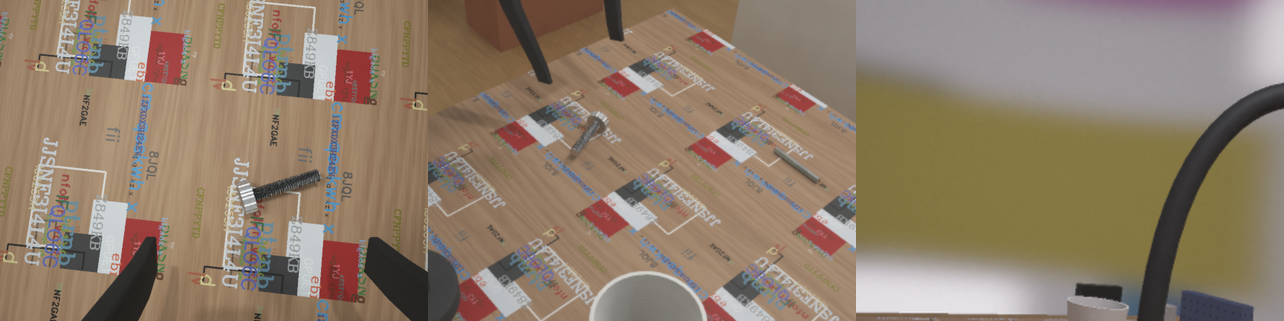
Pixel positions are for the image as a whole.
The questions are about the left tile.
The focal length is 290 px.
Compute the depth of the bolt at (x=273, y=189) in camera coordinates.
0.203 m
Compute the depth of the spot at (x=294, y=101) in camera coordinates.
0.224 m
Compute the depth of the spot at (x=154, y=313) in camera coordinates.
0.211 m
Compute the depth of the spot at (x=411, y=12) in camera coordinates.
0.230 m
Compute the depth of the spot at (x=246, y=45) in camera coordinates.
0.229 m
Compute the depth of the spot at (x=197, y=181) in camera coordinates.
0.220 m
